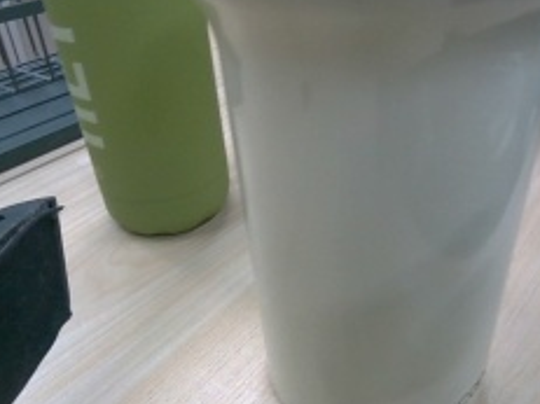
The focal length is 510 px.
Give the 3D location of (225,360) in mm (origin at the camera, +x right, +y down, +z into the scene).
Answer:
(-17, 61, 199)

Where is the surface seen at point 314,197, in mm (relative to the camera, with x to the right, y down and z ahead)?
(10, -1, 109)

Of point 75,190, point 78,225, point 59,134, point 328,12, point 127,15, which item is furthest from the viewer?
point 59,134

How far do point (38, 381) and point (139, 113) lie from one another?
116mm

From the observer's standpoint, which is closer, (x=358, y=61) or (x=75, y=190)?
(x=358, y=61)

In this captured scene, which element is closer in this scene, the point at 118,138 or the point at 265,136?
the point at 265,136

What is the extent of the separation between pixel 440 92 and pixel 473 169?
0.066ft

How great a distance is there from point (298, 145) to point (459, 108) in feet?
0.10

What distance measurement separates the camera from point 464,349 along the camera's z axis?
0.14 m

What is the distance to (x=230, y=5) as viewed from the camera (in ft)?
0.30

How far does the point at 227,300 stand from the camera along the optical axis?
0.23m

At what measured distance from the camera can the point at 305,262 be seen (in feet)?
0.40

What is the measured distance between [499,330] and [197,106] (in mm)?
161

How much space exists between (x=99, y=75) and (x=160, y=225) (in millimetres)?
82

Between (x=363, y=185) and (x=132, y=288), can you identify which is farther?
(x=132, y=288)

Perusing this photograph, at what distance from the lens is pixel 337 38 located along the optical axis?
86 mm

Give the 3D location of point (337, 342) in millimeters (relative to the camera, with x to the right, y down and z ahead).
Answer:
(18, 36, 134)

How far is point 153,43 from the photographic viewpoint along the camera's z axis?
8.24 inches

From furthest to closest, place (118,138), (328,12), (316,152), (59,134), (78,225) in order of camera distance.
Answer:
(59,134) > (78,225) > (118,138) > (316,152) > (328,12)

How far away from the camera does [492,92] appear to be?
92mm

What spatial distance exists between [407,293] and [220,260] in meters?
0.14

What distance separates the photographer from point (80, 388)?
0.635 feet

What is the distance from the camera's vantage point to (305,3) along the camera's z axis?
0.271 feet
